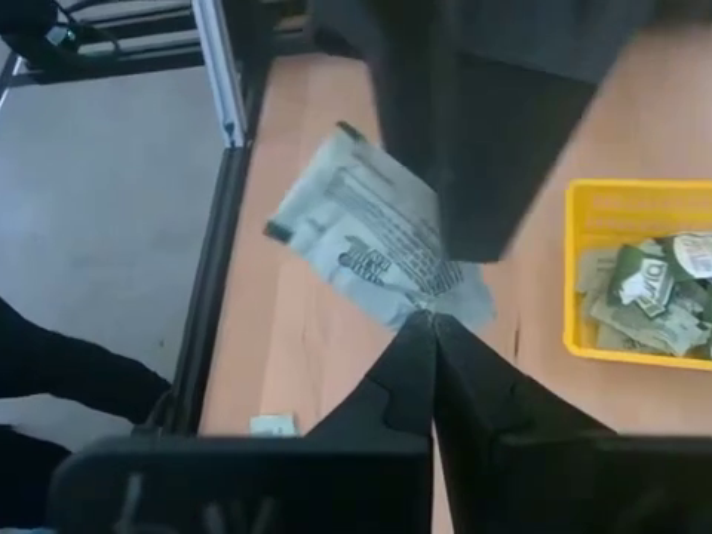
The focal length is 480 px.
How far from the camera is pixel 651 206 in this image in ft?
0.973

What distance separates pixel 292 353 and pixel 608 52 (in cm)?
31.8

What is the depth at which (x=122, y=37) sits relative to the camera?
1.749 ft

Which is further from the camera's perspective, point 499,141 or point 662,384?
point 662,384

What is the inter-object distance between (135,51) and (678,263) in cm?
55.0

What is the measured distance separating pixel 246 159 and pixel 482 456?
0.427m

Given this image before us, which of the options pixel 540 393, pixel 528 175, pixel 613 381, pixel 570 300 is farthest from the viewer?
pixel 613 381

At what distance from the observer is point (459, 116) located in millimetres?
85

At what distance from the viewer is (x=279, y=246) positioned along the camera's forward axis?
40.8 centimetres

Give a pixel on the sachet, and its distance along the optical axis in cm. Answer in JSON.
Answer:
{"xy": [427, 303], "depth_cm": 10.9}

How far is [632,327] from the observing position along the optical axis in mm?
293

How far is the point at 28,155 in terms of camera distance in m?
1.521

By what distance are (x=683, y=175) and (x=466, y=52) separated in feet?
1.122

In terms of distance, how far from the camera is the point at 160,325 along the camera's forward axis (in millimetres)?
1149

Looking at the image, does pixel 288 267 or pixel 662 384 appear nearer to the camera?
pixel 662 384

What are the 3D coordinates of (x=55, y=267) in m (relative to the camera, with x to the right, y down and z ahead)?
(-0.806, 0.002, 1.315)

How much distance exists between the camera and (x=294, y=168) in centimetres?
43.4

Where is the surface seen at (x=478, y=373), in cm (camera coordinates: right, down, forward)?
(1.9, 1.7, 7.5)
